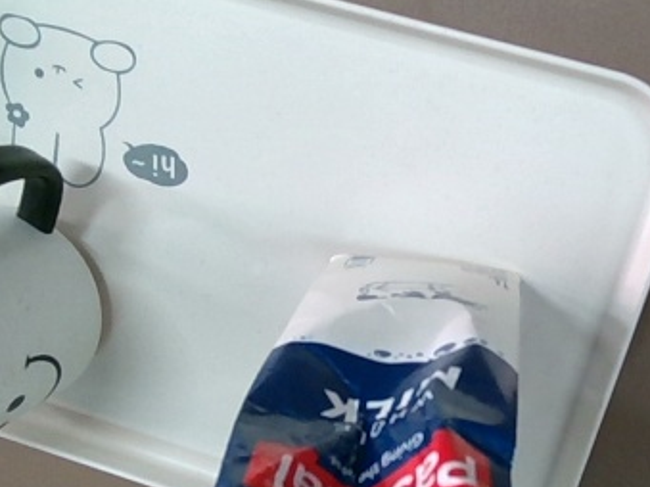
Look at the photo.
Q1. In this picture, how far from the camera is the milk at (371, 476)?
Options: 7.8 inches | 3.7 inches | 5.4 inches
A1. 5.4 inches

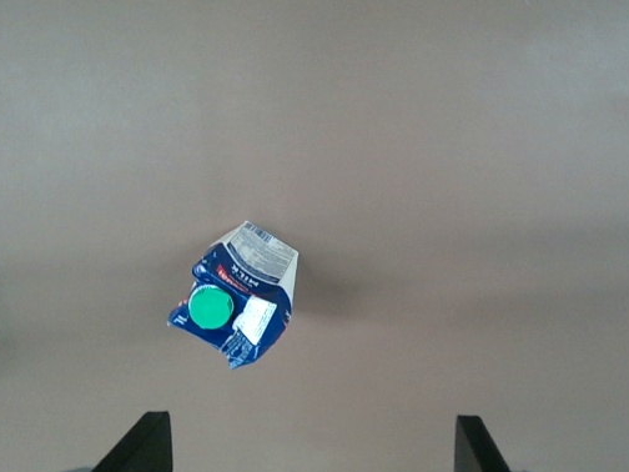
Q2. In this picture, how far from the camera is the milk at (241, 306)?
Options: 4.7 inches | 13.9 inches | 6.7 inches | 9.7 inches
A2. 13.9 inches

